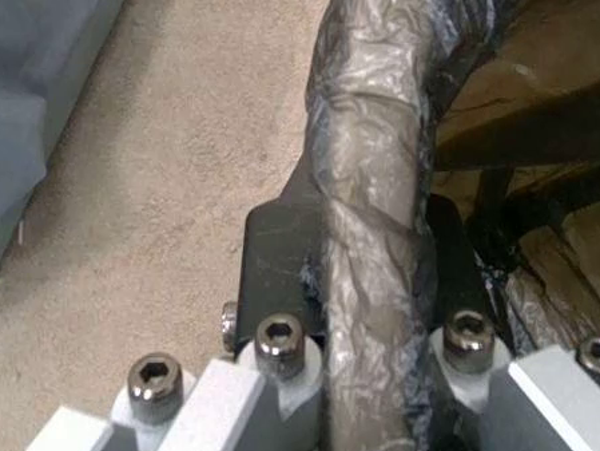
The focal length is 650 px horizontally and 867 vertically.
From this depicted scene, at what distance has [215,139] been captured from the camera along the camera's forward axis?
0.764 meters

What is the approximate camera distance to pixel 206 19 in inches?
34.10

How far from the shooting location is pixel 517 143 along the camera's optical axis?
0.743ft

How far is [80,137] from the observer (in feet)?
2.609

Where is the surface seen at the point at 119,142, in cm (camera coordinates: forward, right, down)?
(78.1, -21.6, -7.5)

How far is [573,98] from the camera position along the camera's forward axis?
223 millimetres

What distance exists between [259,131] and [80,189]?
0.212 meters

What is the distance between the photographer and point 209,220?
71.0cm

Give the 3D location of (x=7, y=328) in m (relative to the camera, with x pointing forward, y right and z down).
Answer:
(0.678, -0.300, 0.078)

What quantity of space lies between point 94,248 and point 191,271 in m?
0.115

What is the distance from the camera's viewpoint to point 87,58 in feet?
2.536

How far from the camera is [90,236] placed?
72.1 centimetres

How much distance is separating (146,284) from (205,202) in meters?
0.093

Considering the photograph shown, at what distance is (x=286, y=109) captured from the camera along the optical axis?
773 millimetres

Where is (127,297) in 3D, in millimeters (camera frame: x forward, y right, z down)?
(678, -176, 54)

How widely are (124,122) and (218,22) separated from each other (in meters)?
0.165
